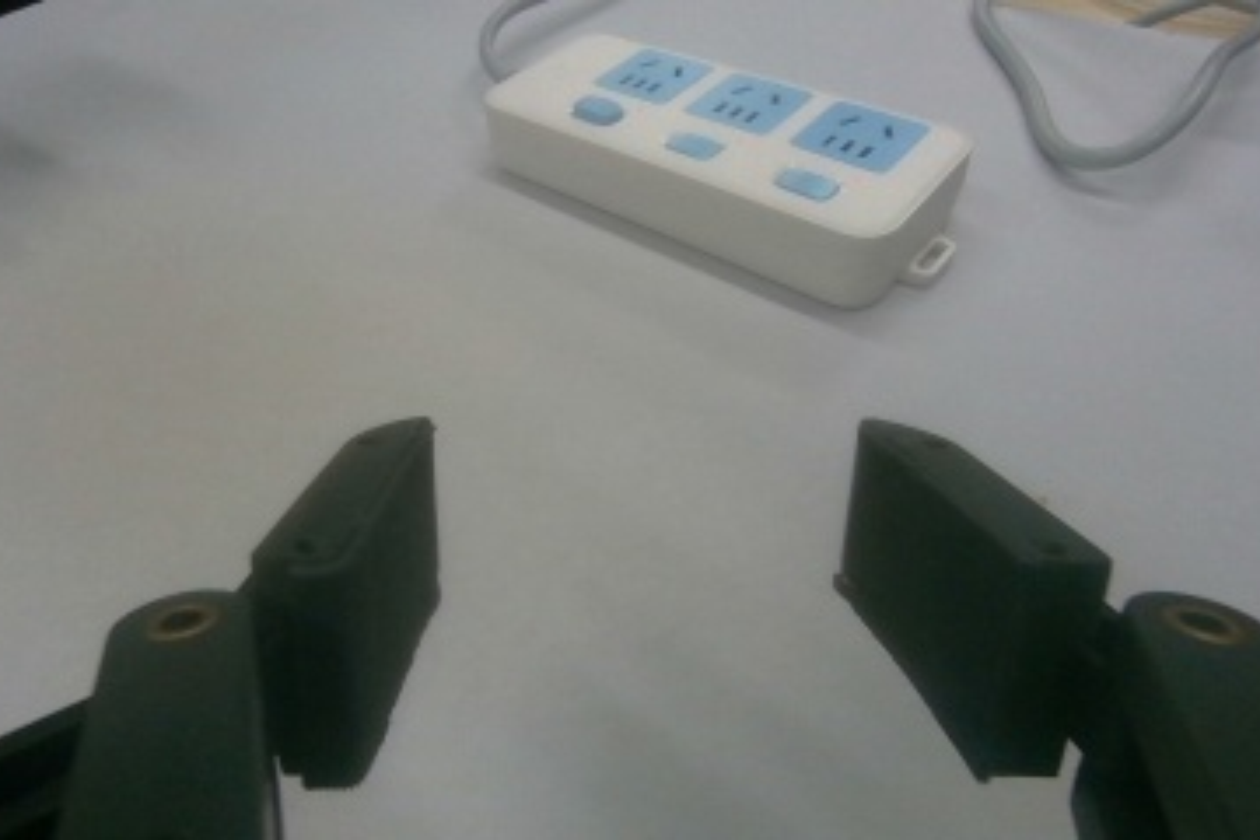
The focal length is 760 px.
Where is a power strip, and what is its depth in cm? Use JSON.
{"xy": [729, 166], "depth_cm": 24.4}
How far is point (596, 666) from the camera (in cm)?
17.1
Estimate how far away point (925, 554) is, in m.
0.08
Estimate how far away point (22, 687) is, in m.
0.18
